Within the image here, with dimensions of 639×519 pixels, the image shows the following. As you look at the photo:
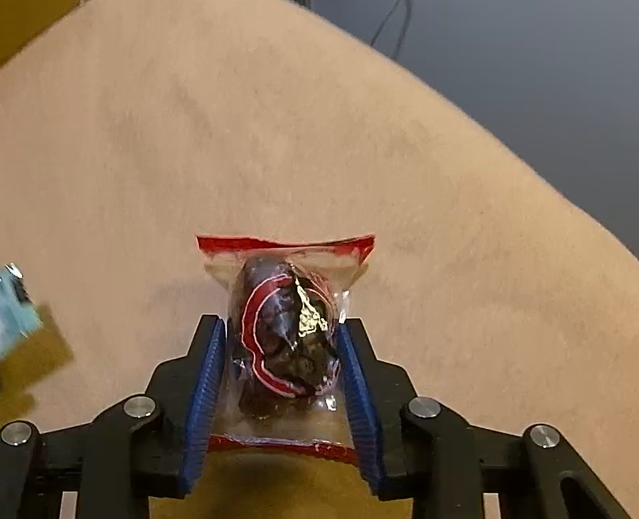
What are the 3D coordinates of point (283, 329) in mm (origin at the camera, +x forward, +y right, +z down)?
(99, -8, 17)

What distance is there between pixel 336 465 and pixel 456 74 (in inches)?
24.90

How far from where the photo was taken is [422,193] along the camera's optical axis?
0.505 ft

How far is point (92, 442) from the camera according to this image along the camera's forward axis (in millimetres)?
62

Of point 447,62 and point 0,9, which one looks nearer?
point 0,9

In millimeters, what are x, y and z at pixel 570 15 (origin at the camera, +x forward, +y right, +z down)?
(379, 326, -291)

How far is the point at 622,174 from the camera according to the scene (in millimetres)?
486

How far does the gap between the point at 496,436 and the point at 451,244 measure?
8.4cm

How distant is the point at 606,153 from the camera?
0.485m

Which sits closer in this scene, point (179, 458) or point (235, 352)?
point (179, 458)

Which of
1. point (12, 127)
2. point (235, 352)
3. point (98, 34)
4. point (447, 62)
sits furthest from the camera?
point (447, 62)

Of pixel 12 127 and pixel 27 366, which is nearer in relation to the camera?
pixel 27 366

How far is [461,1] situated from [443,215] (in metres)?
0.503

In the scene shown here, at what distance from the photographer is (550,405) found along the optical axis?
132mm

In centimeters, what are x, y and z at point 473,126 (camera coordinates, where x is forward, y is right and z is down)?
(17.1, 7.1, -5.8)

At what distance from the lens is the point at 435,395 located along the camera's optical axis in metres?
0.132

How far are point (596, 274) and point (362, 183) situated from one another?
11.0 centimetres

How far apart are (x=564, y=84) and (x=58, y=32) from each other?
1.910ft

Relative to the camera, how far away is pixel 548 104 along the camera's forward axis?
50.7 cm

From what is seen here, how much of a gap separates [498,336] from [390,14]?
624mm

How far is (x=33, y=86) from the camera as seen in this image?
161 mm

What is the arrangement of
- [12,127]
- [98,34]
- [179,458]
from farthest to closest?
[98,34]
[12,127]
[179,458]

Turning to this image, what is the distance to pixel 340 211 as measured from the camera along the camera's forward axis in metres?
0.149
